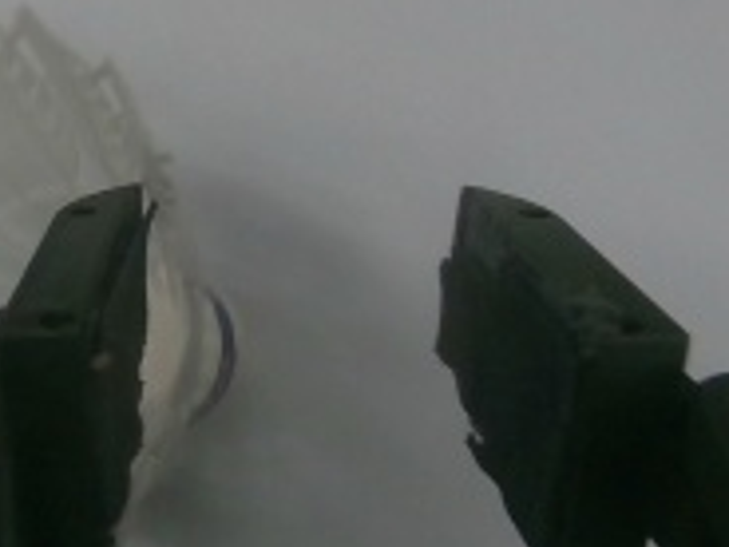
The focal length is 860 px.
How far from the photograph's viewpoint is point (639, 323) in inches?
3.14

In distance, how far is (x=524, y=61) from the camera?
20.2 cm

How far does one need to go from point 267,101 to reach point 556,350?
114 mm

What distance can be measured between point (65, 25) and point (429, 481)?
0.12m

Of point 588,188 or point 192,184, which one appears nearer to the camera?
point 192,184

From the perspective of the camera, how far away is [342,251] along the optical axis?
0.17 m

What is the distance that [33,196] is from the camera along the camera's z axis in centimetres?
15.2

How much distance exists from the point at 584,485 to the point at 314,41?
0.13m

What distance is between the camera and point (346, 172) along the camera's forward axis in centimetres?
17.9

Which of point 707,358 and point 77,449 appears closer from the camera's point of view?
point 77,449

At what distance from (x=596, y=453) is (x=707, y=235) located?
137 millimetres

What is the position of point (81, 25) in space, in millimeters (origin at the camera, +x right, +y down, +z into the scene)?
(-59, -52, 170)

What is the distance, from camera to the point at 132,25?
174mm

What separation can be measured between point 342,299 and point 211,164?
0.04 meters

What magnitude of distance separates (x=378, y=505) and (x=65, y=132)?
90 mm

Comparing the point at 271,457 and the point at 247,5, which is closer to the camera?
the point at 271,457

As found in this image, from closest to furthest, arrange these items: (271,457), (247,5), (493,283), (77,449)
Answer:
1. (77,449)
2. (493,283)
3. (271,457)
4. (247,5)

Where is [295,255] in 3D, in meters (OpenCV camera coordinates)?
(-0.014, -0.004, 0.170)

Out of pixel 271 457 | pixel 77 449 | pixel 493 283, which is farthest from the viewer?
pixel 271 457

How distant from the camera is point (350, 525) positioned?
0.16 metres

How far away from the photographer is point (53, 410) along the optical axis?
2.83 inches

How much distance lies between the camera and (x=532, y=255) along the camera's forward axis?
89mm

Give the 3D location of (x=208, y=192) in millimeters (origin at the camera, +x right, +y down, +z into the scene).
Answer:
(-31, -16, 168)
